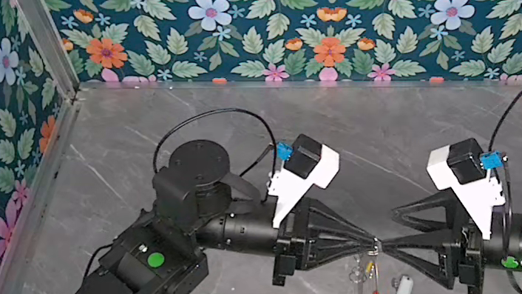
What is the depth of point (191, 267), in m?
0.520
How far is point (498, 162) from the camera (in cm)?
48.6
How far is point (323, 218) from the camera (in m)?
0.554
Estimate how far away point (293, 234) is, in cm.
52.2
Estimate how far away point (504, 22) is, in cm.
114.5
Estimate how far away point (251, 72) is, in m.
1.247
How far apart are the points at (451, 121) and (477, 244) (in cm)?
70.5
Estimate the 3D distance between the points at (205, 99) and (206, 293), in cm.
45.8
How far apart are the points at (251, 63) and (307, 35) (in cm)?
14.9
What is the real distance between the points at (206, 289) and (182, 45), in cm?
54.0
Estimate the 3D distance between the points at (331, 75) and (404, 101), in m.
0.175
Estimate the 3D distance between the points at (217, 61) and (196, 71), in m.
0.061
